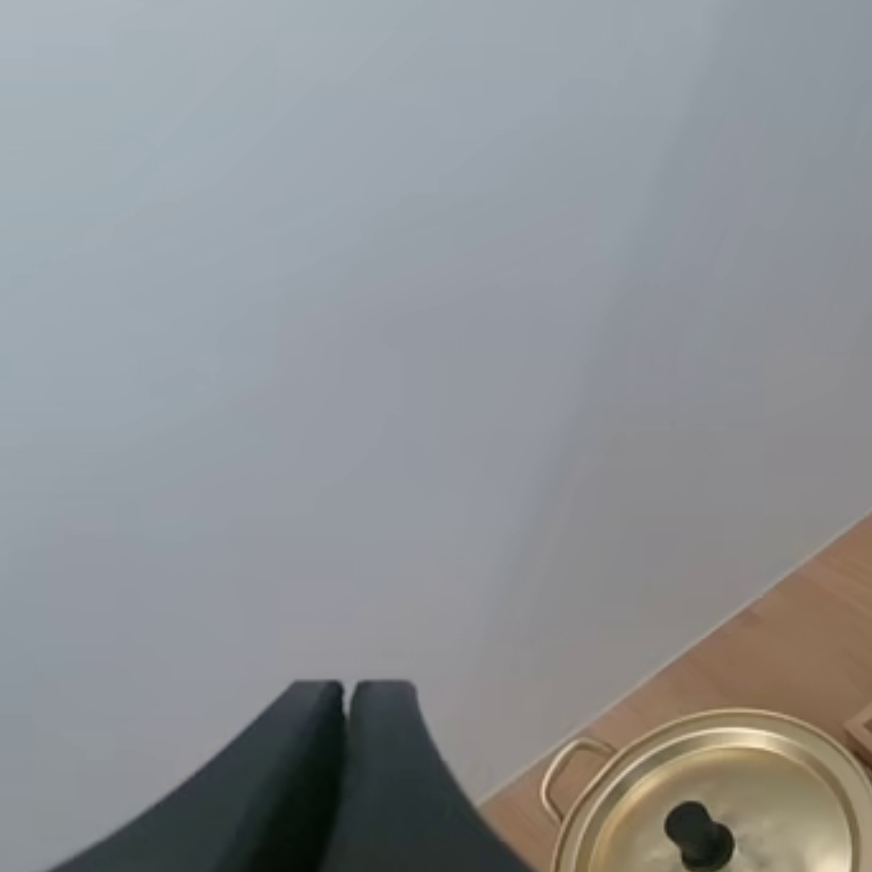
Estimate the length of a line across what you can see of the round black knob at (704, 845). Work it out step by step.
Real size ≈ 3.4 cm
Endpoints: (671, 811), (724, 865)
Size in the image = √((724 - 671)² + (865 - 811)²) = 76 px
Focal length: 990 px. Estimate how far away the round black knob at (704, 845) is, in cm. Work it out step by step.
Depth = focal length × real size / size in the image = 990 × 3.4 / 76 = 44.3 cm
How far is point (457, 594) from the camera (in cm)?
60.8
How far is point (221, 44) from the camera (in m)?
0.451
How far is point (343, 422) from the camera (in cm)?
54.2
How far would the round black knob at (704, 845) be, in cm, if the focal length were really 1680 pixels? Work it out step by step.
Depth = focal length × real size / size in the image = 1680 × 3.4 / 76 = 75.2 cm
